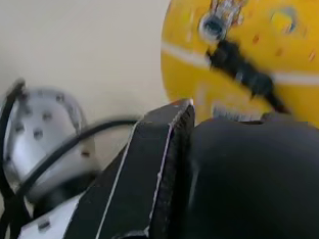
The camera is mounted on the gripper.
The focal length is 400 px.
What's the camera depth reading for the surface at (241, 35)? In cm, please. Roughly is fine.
Approximately 24cm
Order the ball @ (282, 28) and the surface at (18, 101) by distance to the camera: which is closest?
The ball @ (282, 28)
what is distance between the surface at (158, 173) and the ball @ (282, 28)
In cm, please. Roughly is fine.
Approximately 19cm
